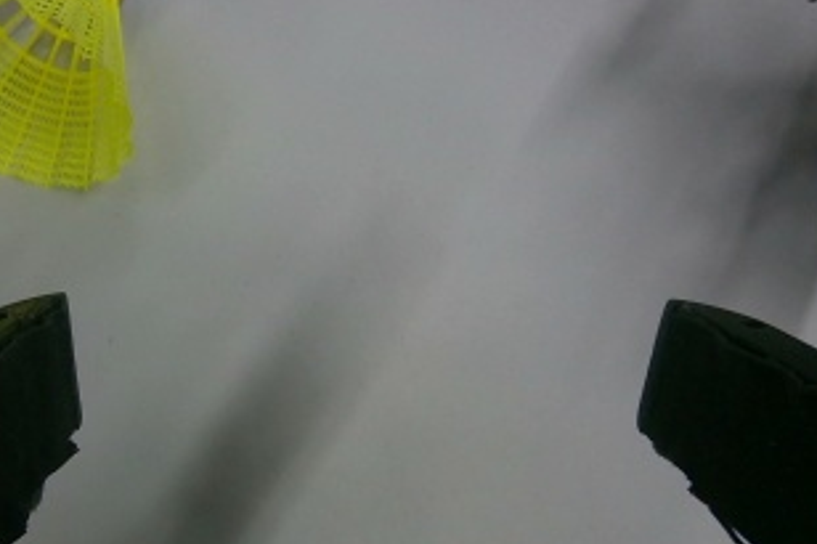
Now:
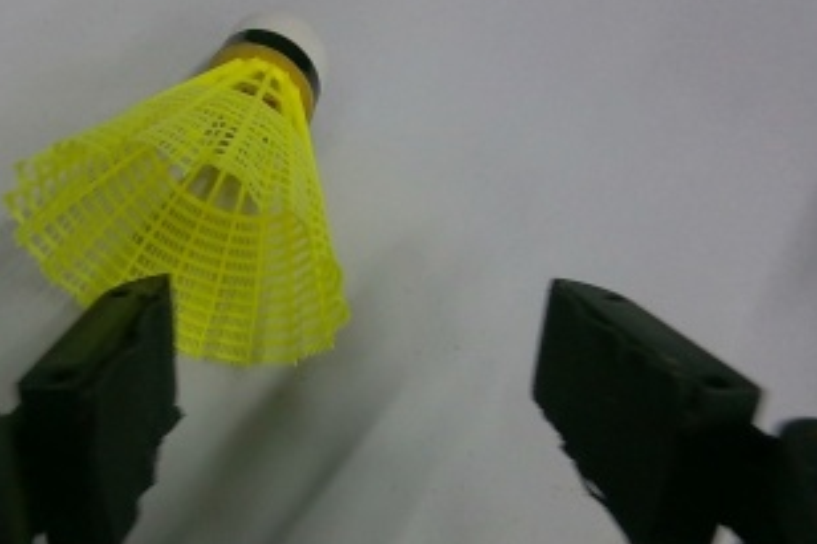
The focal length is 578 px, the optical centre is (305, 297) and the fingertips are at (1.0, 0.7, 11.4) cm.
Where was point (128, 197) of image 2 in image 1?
out of view
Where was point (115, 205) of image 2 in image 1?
out of view
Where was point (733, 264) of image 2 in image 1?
[511, 98]
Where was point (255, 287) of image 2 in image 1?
[89, 128]
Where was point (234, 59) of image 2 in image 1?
out of view
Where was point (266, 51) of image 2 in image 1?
out of view
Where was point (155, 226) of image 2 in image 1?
[2, 83]
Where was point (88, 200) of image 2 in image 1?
out of view
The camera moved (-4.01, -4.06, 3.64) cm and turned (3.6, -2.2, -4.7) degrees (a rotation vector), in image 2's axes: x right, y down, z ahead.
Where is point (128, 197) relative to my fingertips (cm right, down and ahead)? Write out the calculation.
Same point in image 1: out of view, so can't triangulate
Depth by eye ≈ 12.8 cm
Right of the camera = (x − centre x) × depth / focal length = (128 − 305) × 12.8 / 578 = -3.9 cm
Down from the camera = (y − centre y) × depth / focal length = (197 − 297) × 12.8 / 578 = -2.2 cm
From the fingertips = (right, down, depth) − fingertips = (-3.9, -2.2, 12.8) − (1.0, 0.7, 11.4) = (-4.9, -2.9, 1.4) cm
Would the fingertips close on that exact spot? no
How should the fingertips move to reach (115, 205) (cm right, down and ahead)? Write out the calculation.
Same point in image 1: out of view, so can't triangulate
Depth by eye ≈ 12.6 cm
Right of the camera = (x − centre x) × depth / focal length = (115 − 305) × 12.6 / 578 = -4.1 cm
Down from the camera = (y − centre y) × depth / focal length = (205 − 297) × 12.6 / 578 = -2.0 cm
From the fingertips = (right, down, depth) − fingertips = (-4.1, -2.0, 12.6) − (1.0, 0.7, 11.4) = (-5.1, -2.7, 1.2) cm
Would the fingertips close on that exact spot? no
